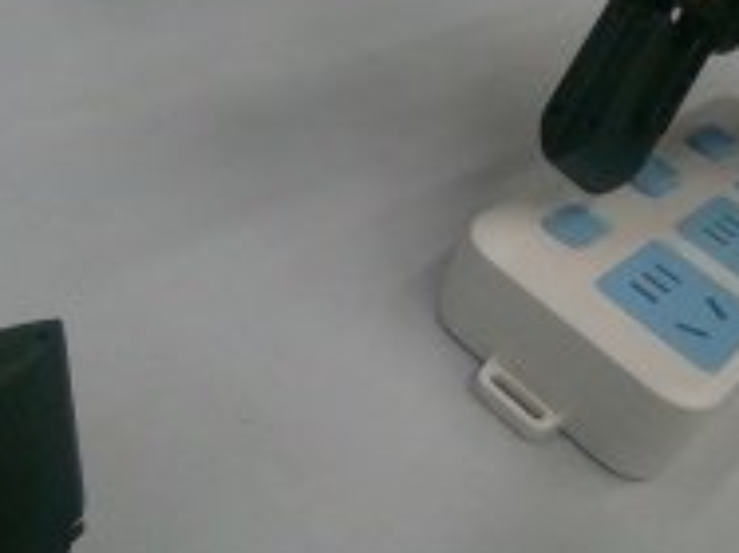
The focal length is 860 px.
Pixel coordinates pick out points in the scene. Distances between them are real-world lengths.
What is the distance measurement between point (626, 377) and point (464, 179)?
107 millimetres

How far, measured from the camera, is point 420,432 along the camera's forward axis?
7.59 inches

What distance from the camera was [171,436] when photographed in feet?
0.58

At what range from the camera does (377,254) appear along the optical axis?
0.769 feet

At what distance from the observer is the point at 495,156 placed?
287 mm

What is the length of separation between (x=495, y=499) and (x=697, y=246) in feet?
0.30

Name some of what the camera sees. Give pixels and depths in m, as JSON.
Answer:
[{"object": "power strip", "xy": [654, 302], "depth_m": 0.200}]

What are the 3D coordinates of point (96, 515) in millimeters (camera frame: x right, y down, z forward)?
(-50, 44, 160)

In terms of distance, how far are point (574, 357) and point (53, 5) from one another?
0.674ft

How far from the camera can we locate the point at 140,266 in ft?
0.69

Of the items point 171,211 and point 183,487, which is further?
point 171,211

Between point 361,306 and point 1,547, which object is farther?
point 361,306

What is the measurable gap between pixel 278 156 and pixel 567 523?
134 mm

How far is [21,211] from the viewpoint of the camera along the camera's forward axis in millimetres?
213

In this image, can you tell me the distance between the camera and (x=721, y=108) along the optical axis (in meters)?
0.29

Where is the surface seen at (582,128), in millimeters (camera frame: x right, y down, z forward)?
(49, -34, 194)

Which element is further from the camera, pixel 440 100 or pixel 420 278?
pixel 440 100

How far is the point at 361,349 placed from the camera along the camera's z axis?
0.21 metres
